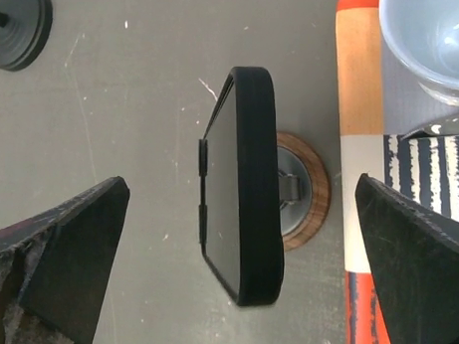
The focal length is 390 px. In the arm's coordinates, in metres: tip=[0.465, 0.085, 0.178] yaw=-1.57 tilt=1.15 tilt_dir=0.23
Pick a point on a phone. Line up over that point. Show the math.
Phone: pixel (239, 208)
Spot straight below the gripper: (336, 202)
Error right in the image ≈ 0.016 m (measured parallel to the ground, though from here the point appears left of the landing spot)
Error up in the image ≈ -0.009 m
Image right, in the arm's axes = (cos(yaw), sin(yaw)) = (cos(-1.57), sin(-1.57)) = (0.001, -1.000)
Image up, in the arm's axes = (-sin(yaw), cos(yaw)) = (1.000, 0.001)
Move = error right × image right + error up × image up = 0.016 × (0.001, -1.000) + (-0.009) × (1.000, 0.001) = (-0.009, -0.016) m
New position = tip + move = (0.465, 0.085) + (-0.009, -0.016) = (0.456, 0.069) m
Distance to move = √((-0.009)² + (-0.016)²) = 0.018 m
Lined up already (within 0.02 m)? 0.018 < 0.02, so yes
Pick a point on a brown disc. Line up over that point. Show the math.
Brown disc: pixel (295, 144)
Spot straight below the gripper: (336, 202)
Error right in the image ≈ -0.028 m
Error up in the image ≈ 0.044 m
Image right, in the arm's axes = (cos(yaw), sin(yaw)) = (cos(-1.57), sin(-1.57)) = (0.001, -1.000)
Image up, in the arm's axes = (-sin(yaw), cos(yaw)) = (1.000, 0.001)
Move = error right × image right + error up × image up = -0.028 × (0.001, -1.000) + 0.044 × (1.000, 0.001) = (0.044, 0.028) m
New position = tip + move = (0.465, 0.085) + (0.044, 0.028) = (0.509, 0.113) m
Distance to move = √(0.044² + 0.028²) = 0.052 m
Lined up already (within 0.02 m)? 0.052 ≥ 0.02, so no
